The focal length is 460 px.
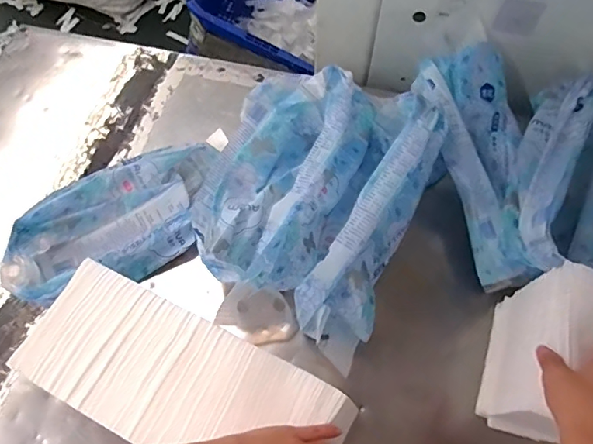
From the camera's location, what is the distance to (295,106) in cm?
68.7

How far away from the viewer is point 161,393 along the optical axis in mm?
523

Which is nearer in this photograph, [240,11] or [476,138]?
[476,138]

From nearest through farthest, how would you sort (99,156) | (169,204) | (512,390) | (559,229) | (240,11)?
(512,390), (559,229), (169,204), (99,156), (240,11)

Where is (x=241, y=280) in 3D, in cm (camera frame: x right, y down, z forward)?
(-6.7, 7.1, 55.1)

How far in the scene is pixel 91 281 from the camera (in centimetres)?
58.5

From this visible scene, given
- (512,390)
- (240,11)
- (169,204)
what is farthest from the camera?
(240,11)

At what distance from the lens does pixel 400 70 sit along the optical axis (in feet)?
2.669

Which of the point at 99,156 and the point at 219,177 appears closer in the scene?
the point at 219,177

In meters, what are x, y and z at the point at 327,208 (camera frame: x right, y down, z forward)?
(0.044, -0.020, 0.665)

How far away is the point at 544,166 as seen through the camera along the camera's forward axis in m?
0.569

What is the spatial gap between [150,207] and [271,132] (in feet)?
0.713

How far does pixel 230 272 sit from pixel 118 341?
156mm

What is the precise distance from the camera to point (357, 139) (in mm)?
658

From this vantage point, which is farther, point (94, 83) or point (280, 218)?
point (94, 83)

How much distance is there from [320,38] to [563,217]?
477 mm

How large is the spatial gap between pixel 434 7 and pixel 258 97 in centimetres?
28.9

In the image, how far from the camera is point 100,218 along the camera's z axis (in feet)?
2.299

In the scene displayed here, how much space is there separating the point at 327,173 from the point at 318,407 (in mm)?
277

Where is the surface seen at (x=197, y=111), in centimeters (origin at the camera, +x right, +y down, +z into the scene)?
(-17.5, -19.4, 81.7)

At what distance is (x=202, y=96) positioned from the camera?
82.5 cm

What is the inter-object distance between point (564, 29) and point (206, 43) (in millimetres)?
1024

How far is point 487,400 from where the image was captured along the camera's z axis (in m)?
0.562
